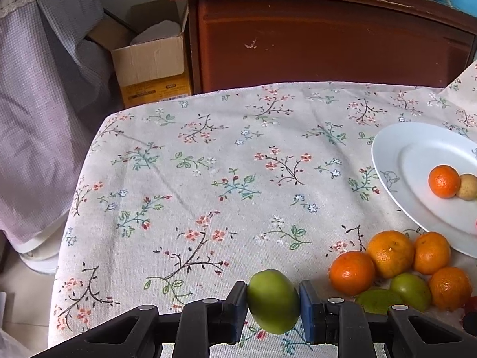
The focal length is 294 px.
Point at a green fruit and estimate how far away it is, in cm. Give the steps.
Pixel: (273, 300)
Opposite edges: (261, 271), (286, 332)
Size in the image = √((286 − 261)² + (332 − 271)²) = 66 px
Physical size ≈ 3.4 cm
Depth = focal length × physical size ÷ size in the image = 294 × 3.4 ÷ 66 = 15.1 cm
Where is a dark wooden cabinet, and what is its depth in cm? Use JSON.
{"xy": [330, 48], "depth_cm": 34.2}
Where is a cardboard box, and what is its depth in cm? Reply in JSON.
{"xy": [150, 64], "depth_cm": 40.8}
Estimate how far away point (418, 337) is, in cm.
7.2
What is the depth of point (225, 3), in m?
0.270
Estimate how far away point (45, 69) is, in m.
0.287
